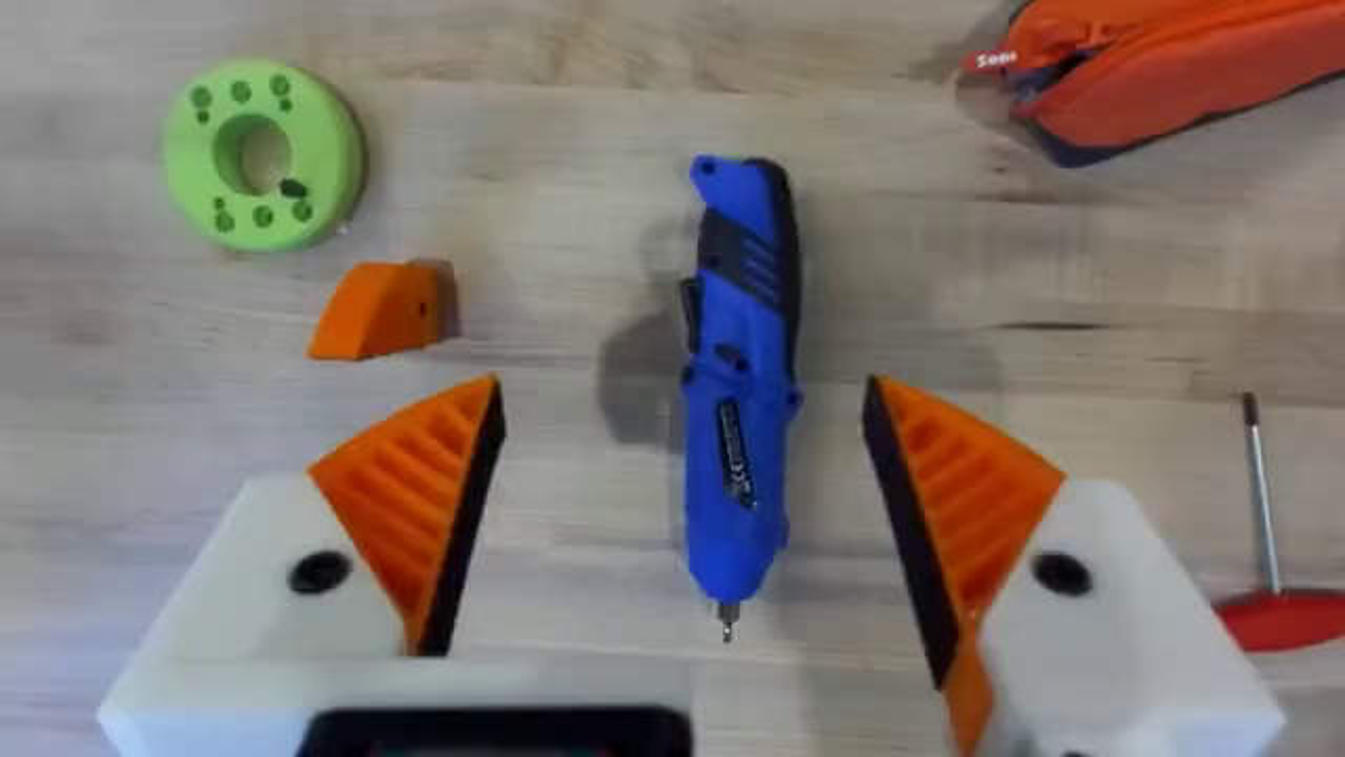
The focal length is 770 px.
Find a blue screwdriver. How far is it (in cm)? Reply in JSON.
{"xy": [740, 293], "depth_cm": 33.8}
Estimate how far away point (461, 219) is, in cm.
37.5
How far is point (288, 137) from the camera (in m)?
0.354
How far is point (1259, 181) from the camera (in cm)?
35.9
